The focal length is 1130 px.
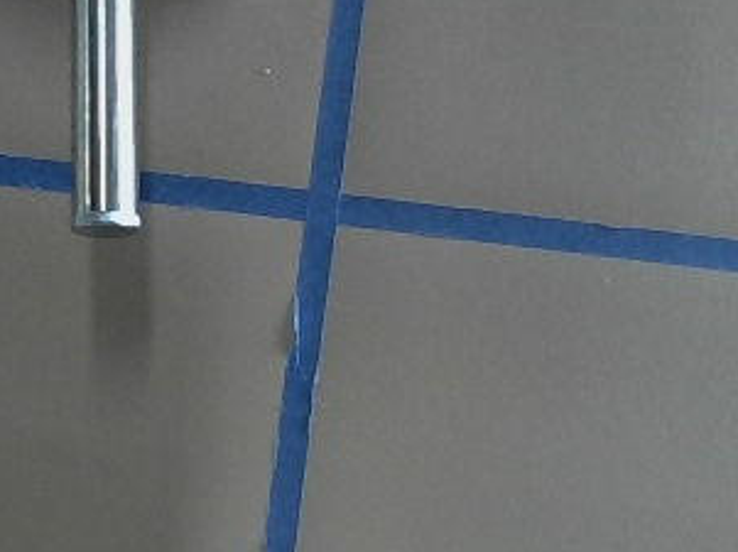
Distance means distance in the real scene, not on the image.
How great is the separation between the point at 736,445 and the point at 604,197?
0.281 feet

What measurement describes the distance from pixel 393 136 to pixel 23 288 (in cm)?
12.6

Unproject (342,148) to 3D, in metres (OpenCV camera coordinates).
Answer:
(-0.009, -0.040, 0.356)

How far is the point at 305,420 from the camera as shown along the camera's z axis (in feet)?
1.16

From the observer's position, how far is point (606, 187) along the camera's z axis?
0.36 meters

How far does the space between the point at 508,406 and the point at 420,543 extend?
0.165 feet

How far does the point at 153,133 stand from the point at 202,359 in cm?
7.3

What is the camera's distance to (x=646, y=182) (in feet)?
1.18

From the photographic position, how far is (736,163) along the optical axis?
362 millimetres

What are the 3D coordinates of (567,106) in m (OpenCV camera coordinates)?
(0.062, -0.053, 0.360)

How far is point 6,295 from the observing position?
13.75 inches

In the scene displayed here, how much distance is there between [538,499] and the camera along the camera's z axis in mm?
355

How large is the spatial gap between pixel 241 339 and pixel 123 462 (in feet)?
0.17

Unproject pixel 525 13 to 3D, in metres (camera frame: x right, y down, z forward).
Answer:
(0.049, -0.083, 0.361)

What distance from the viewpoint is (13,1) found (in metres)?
0.35

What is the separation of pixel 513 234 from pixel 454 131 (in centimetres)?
3.7

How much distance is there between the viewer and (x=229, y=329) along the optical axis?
352 millimetres

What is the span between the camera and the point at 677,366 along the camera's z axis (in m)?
0.36
